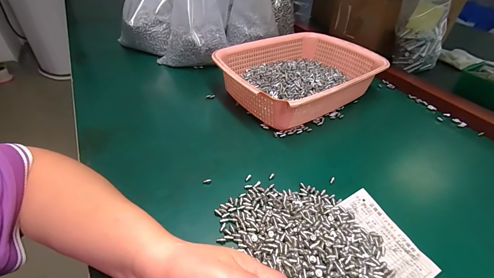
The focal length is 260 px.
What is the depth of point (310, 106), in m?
0.457
